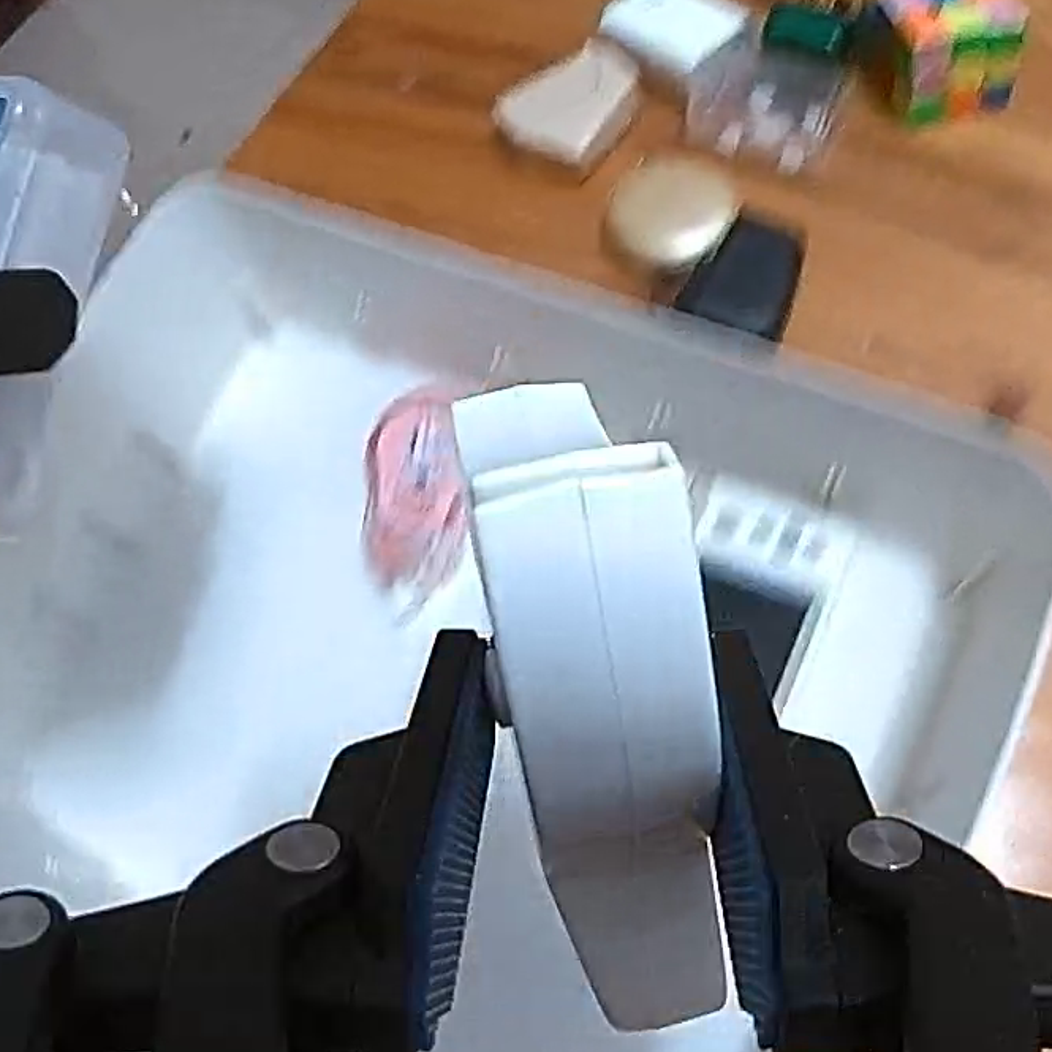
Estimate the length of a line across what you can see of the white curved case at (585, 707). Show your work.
Actual size ~ 2.0 cm
Endpoints: (509, 718), (716, 690)
Size in pixels = sqrt((716 - 509)**2 + (718 - 690)**2) = 209 px
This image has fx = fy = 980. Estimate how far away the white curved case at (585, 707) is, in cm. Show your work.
Depth = focal length * actual size / size in pixels = 980 * 2.0 / 209 = 9.4 cm
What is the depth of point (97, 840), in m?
0.30
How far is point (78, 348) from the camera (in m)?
0.30
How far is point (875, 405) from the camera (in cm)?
24.9
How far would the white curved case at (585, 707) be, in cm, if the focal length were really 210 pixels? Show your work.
Depth = focal length * actual size / size in pixels = 210 * 2.0 / 209 = 2.0 cm
